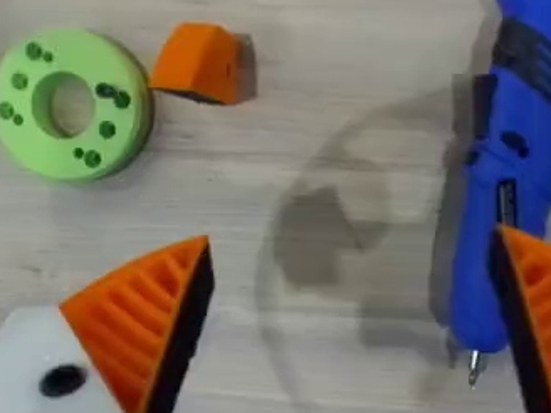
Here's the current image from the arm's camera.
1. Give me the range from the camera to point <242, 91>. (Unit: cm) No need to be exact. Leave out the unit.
37
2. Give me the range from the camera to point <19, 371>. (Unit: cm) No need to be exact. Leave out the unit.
13
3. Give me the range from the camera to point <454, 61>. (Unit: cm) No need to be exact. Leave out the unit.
35
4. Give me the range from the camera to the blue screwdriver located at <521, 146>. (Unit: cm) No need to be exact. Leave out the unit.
31
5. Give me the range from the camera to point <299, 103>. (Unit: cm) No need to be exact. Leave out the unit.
36
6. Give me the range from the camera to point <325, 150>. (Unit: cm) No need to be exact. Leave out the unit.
36
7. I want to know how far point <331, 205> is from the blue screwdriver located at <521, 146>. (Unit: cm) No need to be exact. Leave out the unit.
11
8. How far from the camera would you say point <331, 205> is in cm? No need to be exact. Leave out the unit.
37
